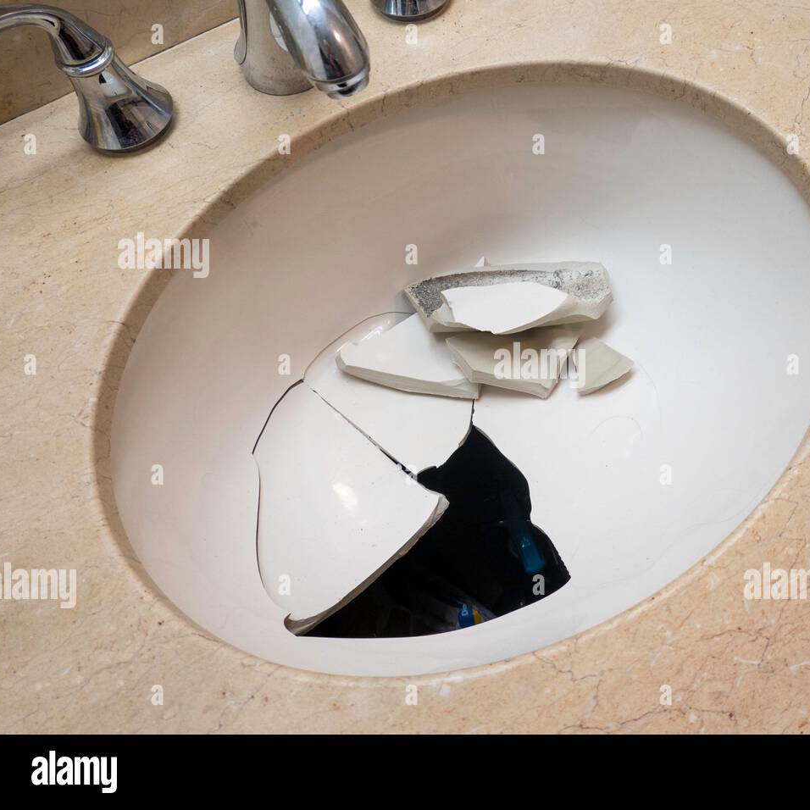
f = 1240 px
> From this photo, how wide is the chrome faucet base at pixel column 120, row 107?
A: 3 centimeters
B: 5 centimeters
B: 5 centimeters
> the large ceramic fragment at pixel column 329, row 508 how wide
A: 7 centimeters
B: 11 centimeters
B: 11 centimeters
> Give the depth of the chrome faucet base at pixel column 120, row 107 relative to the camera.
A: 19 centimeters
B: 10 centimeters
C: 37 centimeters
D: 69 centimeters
D: 69 centimeters
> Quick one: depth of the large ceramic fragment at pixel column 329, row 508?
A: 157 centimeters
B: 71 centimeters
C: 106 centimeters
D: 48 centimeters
B: 71 centimeters
